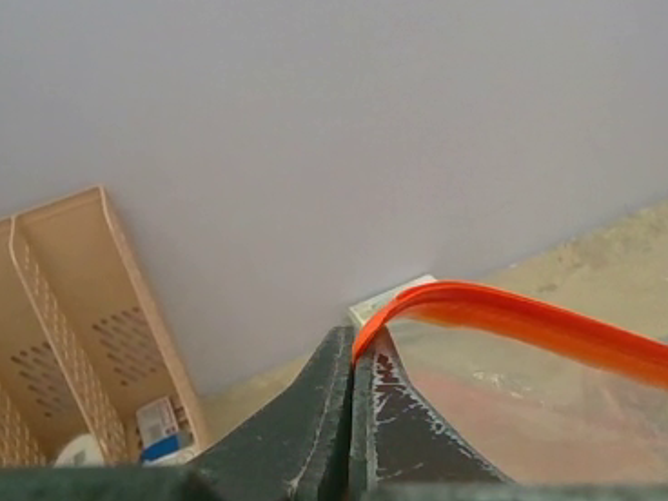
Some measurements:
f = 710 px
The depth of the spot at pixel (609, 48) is 80.4 centimeters.
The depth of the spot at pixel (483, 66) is 76.5 centimeters.
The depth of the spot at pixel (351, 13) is 69.8 centimeters.
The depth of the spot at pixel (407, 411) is 10.1 centimeters.
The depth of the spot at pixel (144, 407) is 79.4 centimeters.
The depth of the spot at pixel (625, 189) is 89.9 centimeters.
